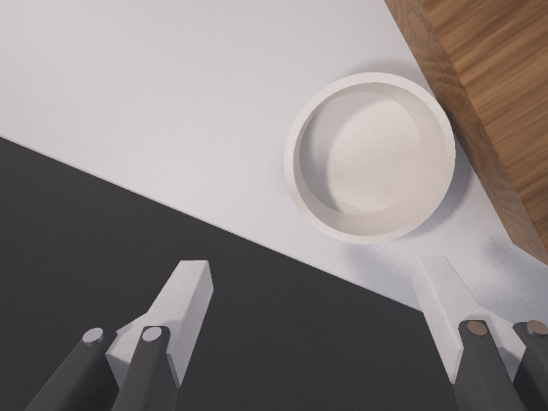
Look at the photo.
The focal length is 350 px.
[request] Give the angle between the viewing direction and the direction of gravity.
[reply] 16 degrees.
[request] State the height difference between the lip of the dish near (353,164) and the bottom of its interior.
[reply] 25 mm.
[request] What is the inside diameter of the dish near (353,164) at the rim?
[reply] 76 mm.
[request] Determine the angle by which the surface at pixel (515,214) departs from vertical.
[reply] 0 degrees.
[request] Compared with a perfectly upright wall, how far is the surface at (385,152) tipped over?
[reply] 90 degrees.
